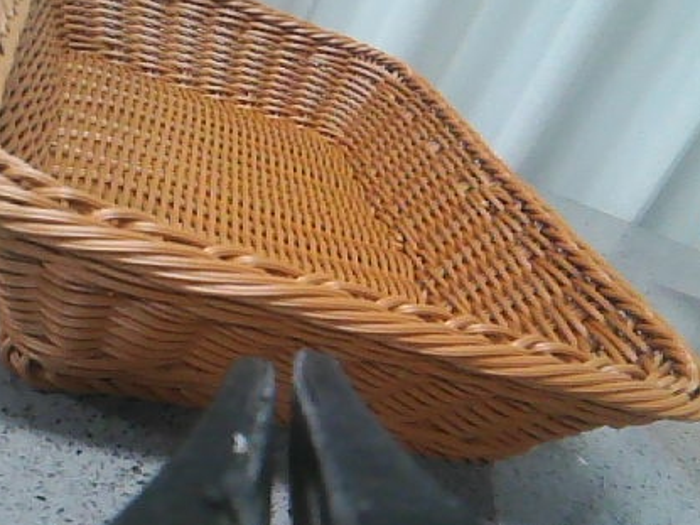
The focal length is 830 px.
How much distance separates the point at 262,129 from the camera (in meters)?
0.453

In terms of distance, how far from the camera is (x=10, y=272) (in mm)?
191

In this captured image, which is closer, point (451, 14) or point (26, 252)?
point (26, 252)

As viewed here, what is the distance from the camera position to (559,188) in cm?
78.2

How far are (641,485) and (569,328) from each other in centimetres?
7.3

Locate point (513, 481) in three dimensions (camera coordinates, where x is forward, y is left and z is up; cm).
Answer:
(29.2, -5.5, -7.4)

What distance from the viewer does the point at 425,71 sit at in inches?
27.47

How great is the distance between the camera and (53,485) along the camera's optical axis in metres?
0.194

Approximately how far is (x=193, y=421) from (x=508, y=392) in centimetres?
8.8

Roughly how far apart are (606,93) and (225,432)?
0.715m

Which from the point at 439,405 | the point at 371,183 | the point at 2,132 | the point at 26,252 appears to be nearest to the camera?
the point at 26,252

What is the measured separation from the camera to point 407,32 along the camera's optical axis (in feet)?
2.193

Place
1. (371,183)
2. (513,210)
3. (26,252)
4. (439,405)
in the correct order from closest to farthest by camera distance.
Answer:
(26,252), (439,405), (513,210), (371,183)

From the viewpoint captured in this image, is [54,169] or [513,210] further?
[513,210]

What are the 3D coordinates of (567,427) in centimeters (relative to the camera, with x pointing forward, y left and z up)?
(25.8, -6.4, -4.9)

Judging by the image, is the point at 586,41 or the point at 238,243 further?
the point at 586,41

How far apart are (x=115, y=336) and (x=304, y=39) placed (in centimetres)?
31.6

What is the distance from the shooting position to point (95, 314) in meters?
0.198

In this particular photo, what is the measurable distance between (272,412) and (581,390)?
14.8 centimetres

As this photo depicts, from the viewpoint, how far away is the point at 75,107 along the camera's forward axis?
36.3 cm

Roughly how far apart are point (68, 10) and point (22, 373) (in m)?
0.266

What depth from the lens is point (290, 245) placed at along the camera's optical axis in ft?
1.120

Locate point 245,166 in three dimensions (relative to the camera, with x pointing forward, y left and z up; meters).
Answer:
(0.395, 0.050, 0.046)
